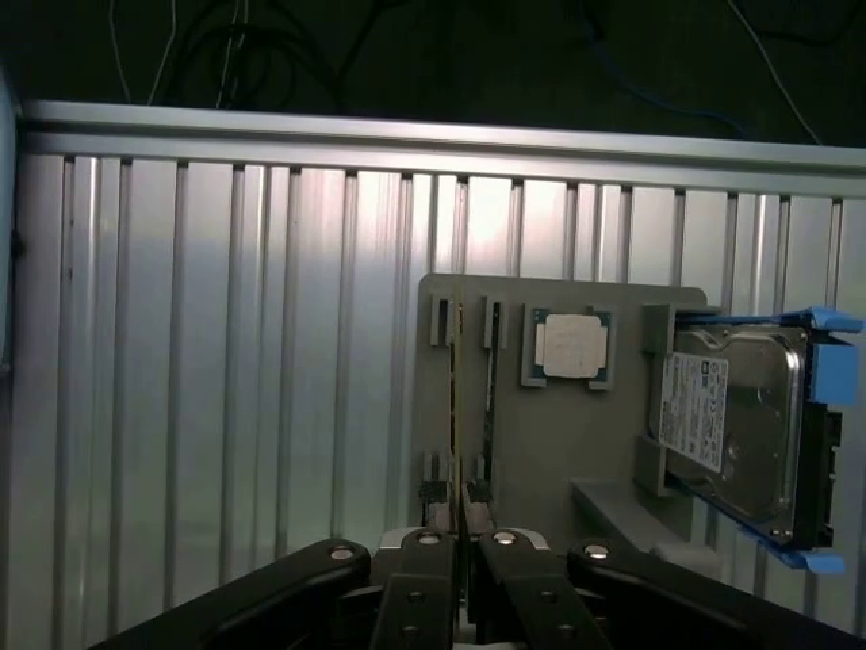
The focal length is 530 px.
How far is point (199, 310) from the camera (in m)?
0.379
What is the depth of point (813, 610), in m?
0.399
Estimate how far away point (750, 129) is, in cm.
122.6
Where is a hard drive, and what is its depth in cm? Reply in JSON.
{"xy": [753, 446], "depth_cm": 25.9}
